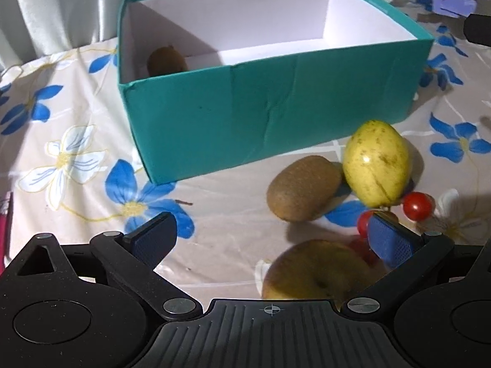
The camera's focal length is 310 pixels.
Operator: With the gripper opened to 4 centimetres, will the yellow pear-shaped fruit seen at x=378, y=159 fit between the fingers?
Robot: no
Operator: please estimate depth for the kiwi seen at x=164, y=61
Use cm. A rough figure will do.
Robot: 34 centimetres
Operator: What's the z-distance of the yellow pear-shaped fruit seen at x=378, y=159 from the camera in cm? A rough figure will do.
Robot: 23 centimetres
